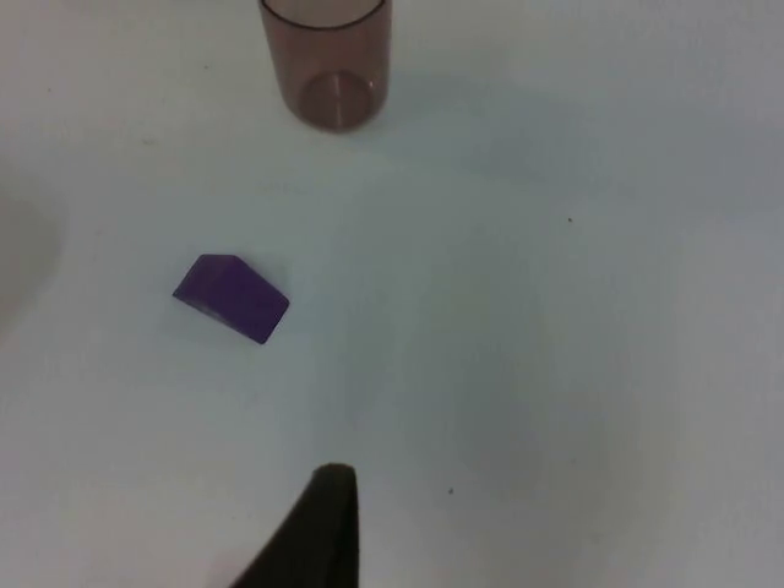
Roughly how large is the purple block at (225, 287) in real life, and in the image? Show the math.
True size ≈ 5.7 cm
Opposite edges: (190, 268), (280, 317)
Apparent size = sqrt((280 - 190)^2 + (317 - 268)^2) = 102 px
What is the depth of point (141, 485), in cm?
37.3
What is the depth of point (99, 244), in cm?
42.1
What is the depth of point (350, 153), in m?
0.445
